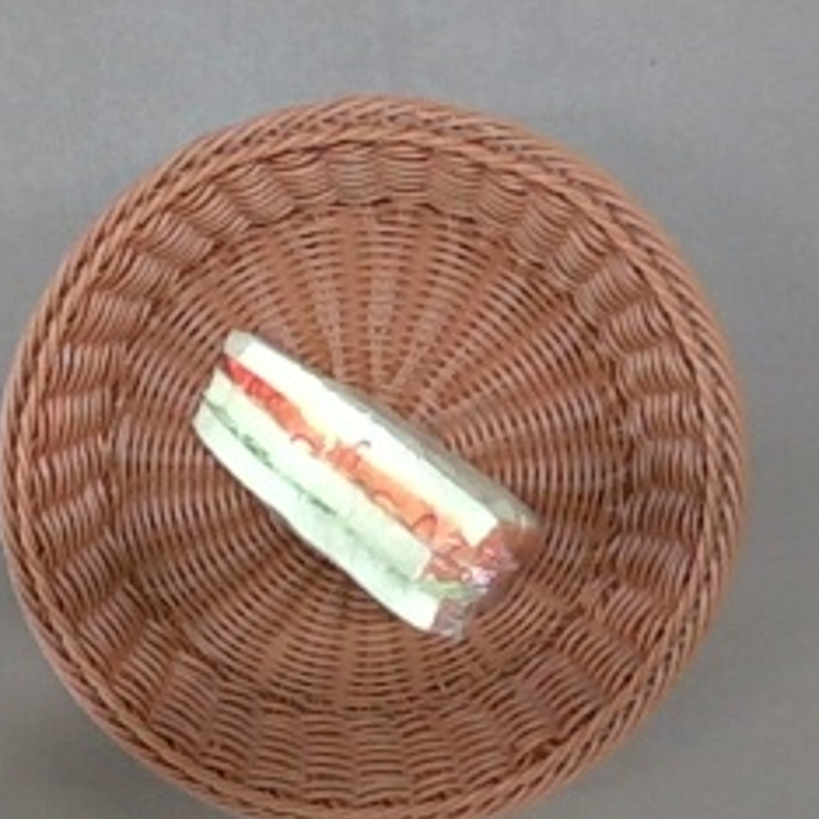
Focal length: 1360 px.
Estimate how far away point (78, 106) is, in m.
0.56
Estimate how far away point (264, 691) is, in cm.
58.9
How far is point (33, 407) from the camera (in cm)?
52.7
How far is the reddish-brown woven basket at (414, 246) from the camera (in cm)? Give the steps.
Actual span ~ 28.8 cm
Edge pixels: (42, 302), (702, 633)
Span in pixels = sqrt((702 - 42)**2 + (633 - 302)**2) = 738 px
Distance = focal length * actual span / span in pixels = 1360 * 28.8 / 738 = 53.1 cm
